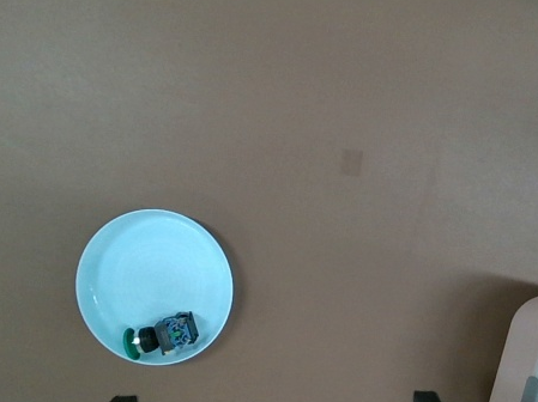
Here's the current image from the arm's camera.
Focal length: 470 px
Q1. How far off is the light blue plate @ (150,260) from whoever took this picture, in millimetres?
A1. Approx. 555 millimetres.

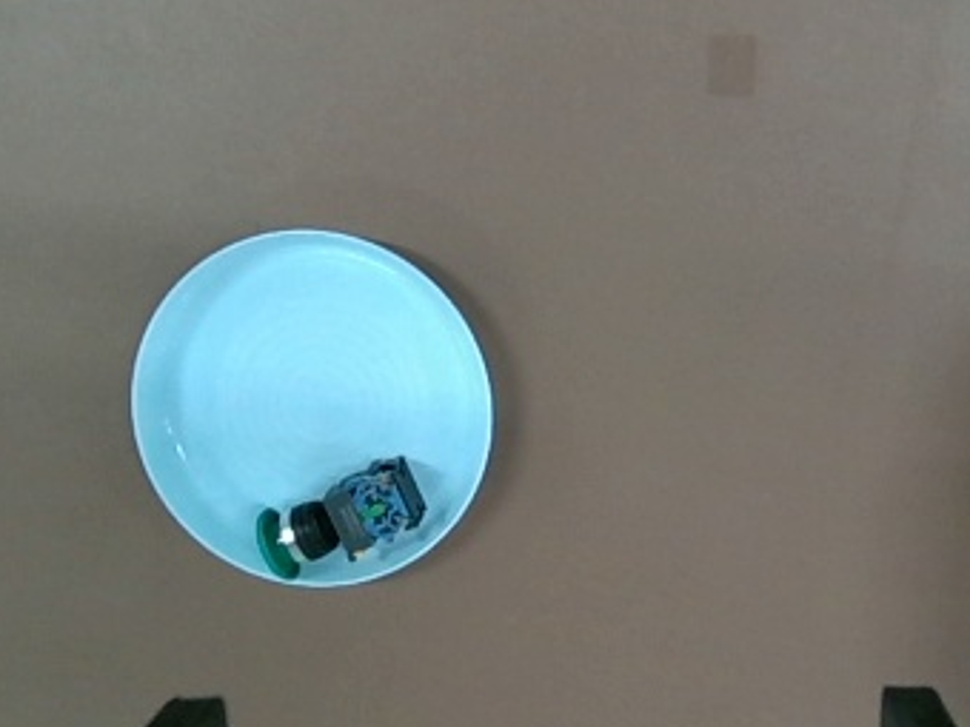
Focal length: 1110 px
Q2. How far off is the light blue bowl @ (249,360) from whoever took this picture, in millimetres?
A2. Approx. 574 millimetres.

